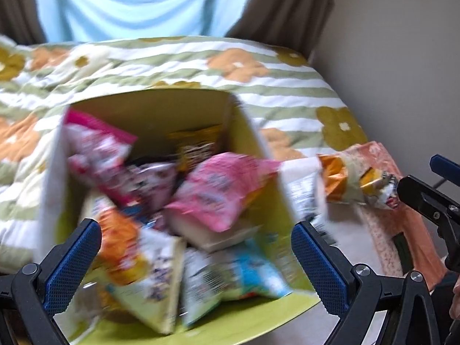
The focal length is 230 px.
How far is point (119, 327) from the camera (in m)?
0.203
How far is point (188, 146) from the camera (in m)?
0.334
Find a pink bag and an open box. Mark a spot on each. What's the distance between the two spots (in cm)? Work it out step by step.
Pink bag: at (219, 193), depth ≈ 23.6 cm
Open box: at (244, 131), depth ≈ 30.9 cm
Difference across the image ≈ 8.6 cm
Depth difference = 30.9 - 23.6 = 7.3 cm
Distance = √(difference across the image² + depth difference²) = √(8.6² + 7.3²) = 11.3 cm
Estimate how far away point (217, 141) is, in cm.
34.6
